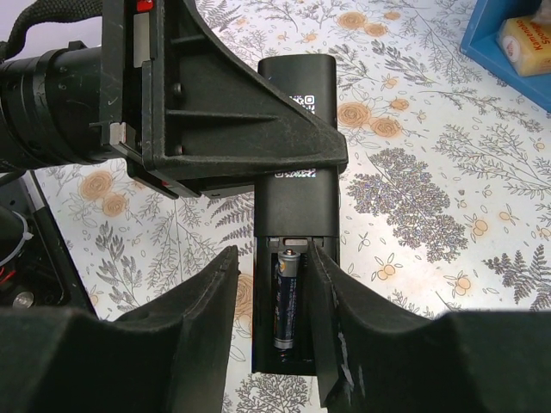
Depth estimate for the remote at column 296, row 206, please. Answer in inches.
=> 6 inches.
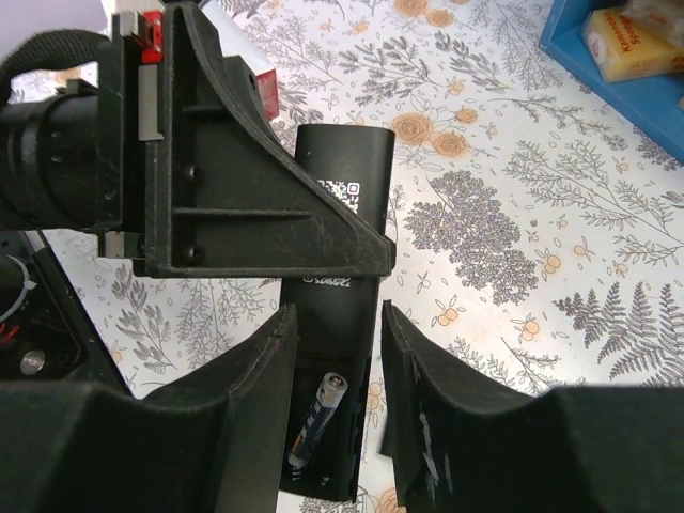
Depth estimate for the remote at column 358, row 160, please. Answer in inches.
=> 6 inches.
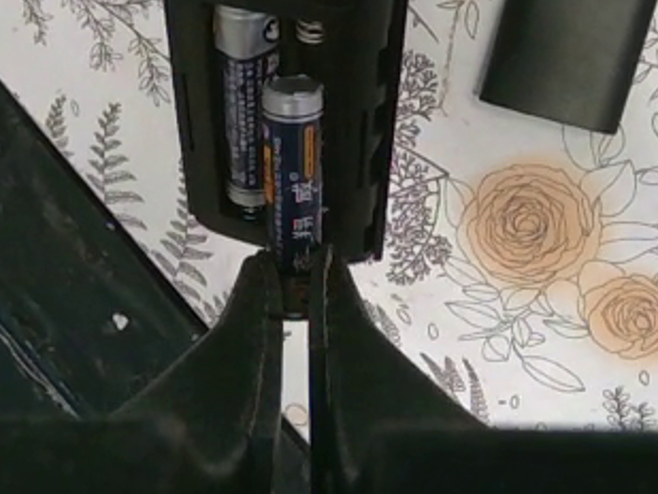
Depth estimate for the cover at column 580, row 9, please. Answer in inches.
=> 9 inches.
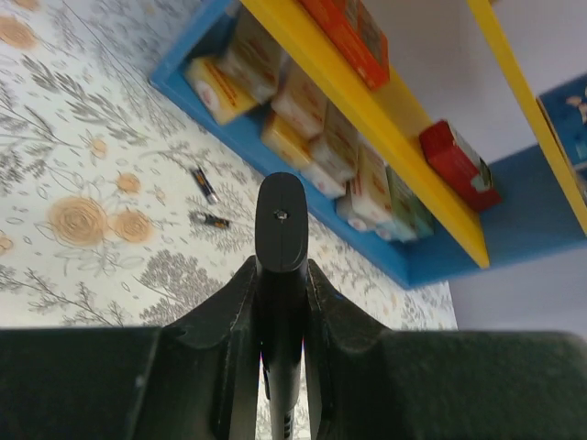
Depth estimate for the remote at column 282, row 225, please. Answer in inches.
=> 4 inches.
